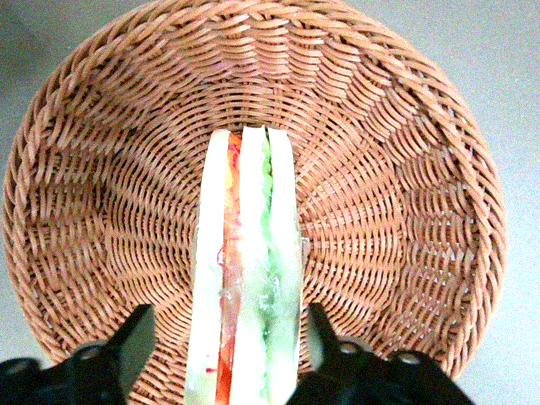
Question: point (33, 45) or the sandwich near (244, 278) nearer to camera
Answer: the sandwich near (244, 278)

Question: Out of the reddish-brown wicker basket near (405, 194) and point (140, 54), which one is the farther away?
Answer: the reddish-brown wicker basket near (405, 194)

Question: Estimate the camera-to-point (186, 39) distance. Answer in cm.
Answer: about 17.8 centimeters

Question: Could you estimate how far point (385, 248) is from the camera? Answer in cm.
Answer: about 22.5 centimeters

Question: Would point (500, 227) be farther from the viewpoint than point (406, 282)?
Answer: no

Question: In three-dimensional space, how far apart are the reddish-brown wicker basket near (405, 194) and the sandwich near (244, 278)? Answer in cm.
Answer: about 13.1 centimeters

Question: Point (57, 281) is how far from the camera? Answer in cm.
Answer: about 22.0 centimeters

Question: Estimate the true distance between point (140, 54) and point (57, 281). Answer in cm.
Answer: about 15.8 centimeters

